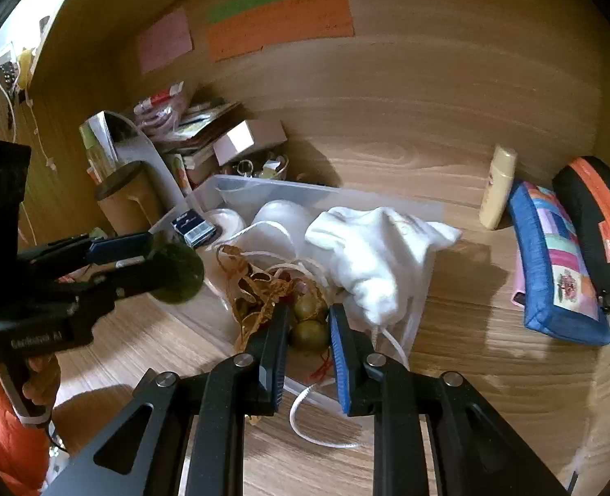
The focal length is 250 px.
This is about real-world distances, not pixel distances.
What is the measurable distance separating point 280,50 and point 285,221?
8.86 inches

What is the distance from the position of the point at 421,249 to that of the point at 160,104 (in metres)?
0.373

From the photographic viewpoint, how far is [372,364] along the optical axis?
76 millimetres

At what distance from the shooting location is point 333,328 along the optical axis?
0.106 metres

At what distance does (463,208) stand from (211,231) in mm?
298

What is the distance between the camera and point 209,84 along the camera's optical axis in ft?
1.003

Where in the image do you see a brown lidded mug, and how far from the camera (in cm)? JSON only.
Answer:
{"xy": [126, 199], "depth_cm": 27.2}

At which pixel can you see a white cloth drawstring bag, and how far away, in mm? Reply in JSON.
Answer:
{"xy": [375, 256], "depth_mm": 111}

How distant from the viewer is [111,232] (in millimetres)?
370

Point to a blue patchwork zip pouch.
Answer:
(555, 264)

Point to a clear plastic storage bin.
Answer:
(416, 211)

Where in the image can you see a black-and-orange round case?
[599, 219]

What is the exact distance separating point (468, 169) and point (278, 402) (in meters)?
0.312

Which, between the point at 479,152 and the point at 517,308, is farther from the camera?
the point at 479,152

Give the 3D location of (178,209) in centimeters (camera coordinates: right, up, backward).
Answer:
(-13.9, 4.3, -25.1)

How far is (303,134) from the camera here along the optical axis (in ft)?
1.046

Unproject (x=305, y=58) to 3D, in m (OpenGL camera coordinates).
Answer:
(0.000, 0.226, -0.239)

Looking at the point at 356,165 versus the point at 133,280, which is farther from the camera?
the point at 356,165

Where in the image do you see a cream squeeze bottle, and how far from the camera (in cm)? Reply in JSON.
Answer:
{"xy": [497, 186], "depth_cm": 20.7}

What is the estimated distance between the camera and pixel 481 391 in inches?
5.28

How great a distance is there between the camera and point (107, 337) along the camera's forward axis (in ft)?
0.731

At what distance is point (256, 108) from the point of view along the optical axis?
31.3 centimetres
